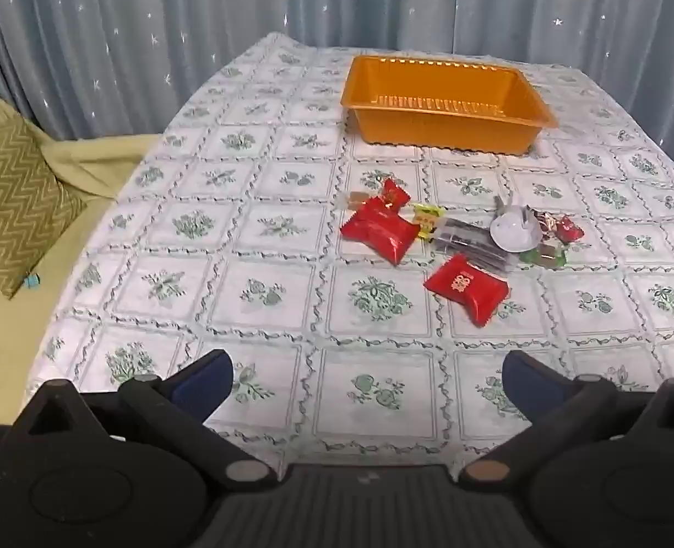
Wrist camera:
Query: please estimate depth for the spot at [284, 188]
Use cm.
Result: About 46.3 centimetres
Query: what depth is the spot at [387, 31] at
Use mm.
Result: About 851 millimetres
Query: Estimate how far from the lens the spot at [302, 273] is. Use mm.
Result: About 373 millimetres
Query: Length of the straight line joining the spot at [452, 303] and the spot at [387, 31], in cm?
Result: About 78.7 centimetres
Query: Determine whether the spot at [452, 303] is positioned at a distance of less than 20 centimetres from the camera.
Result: No
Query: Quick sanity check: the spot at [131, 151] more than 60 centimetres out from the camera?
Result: Yes
